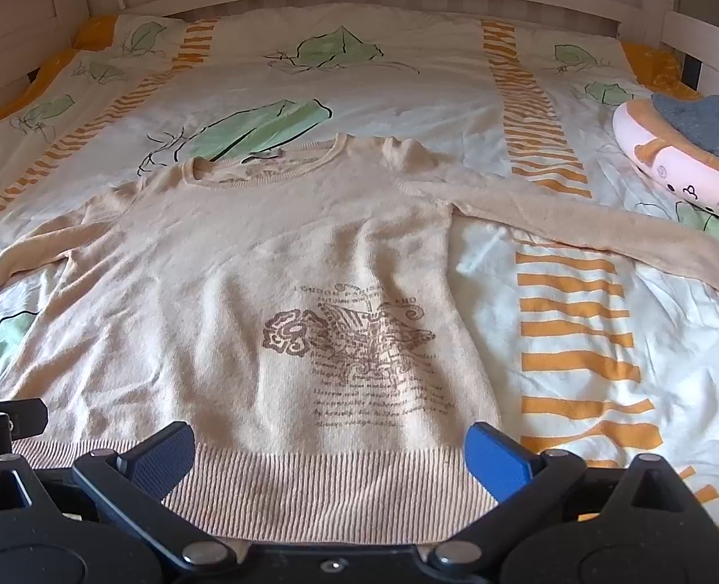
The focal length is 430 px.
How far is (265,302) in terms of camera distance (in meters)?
0.306

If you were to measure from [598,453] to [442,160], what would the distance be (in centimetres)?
37.4

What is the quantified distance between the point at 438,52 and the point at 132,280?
0.895 meters

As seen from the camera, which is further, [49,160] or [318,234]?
[49,160]

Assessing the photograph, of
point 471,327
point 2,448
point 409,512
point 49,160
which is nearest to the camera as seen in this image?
point 2,448

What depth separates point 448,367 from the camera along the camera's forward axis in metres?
0.259

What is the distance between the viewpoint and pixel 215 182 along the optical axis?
46.4 centimetres

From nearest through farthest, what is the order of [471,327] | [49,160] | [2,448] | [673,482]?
[673,482], [2,448], [471,327], [49,160]

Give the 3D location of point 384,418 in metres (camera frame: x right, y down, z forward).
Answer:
(0.014, 0.071, 0.233)

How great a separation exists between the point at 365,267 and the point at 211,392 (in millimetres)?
149

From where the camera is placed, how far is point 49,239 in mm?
381

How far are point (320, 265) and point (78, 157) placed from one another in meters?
0.596

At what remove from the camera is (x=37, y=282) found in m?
0.359

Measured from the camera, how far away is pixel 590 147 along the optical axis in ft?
1.755

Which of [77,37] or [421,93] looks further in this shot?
[77,37]

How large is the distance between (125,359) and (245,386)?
3.80 inches

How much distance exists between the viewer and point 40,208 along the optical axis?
0.497 metres

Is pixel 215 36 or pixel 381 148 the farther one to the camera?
pixel 215 36

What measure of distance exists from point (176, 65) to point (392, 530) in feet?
3.986

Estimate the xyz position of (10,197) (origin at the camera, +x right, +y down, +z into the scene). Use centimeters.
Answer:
(-59.1, -17.9, 54.5)

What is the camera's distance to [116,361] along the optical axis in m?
0.266

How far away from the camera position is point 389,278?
324 millimetres

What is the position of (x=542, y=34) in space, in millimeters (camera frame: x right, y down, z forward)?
(509, -717, 955)
